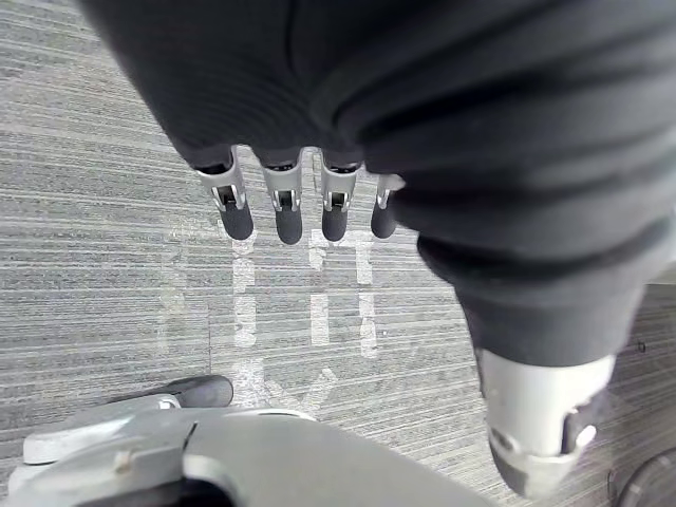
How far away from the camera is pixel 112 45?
0.208 feet

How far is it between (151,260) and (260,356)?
0.843 feet

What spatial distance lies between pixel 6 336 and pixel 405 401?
71.1 centimetres

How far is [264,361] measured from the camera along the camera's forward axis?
60.0 centimetres

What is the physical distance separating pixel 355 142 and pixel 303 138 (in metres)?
0.016

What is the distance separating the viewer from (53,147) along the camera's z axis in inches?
20.63

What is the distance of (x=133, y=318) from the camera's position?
54.0 centimetres

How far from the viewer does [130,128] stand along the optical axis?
0.567 metres

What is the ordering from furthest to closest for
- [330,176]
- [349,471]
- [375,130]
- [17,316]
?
[17,316], [330,176], [349,471], [375,130]

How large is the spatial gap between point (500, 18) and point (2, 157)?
2.433 feet

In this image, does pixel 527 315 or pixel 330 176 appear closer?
pixel 527 315

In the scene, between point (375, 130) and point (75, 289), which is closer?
point (375, 130)

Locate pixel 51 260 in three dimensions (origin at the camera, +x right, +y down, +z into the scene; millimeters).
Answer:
(-470, -7, 508)

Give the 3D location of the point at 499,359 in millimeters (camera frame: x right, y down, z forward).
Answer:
(34, 21, 70)

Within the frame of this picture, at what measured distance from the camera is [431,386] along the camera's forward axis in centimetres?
72.8

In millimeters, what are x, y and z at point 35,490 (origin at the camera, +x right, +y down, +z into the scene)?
(-109, 79, 109)

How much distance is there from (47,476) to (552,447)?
0.166 m

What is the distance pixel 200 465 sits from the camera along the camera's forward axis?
8.9 centimetres

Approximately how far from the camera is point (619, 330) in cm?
6.7

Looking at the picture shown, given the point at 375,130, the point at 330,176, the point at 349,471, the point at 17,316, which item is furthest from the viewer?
the point at 17,316

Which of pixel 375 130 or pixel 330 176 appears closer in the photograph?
pixel 375 130

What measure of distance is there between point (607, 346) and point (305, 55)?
3.16 inches

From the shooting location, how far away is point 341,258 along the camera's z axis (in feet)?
2.234
